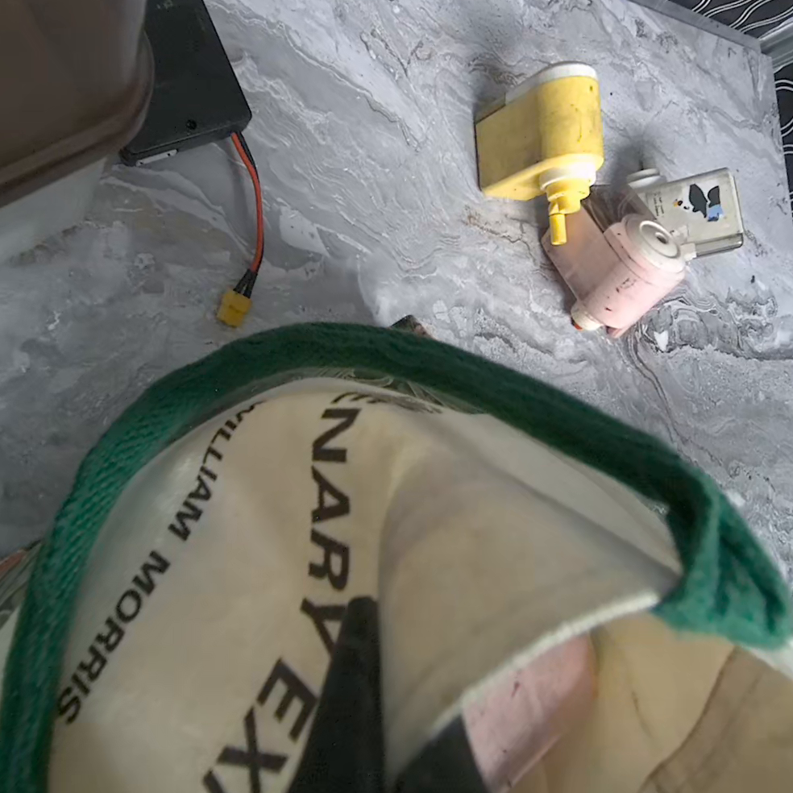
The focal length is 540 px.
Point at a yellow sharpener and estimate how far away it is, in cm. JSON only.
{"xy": [537, 131], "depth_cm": 35.6}
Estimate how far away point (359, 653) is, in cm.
7.7
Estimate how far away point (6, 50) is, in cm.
9.2
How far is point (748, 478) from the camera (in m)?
0.555
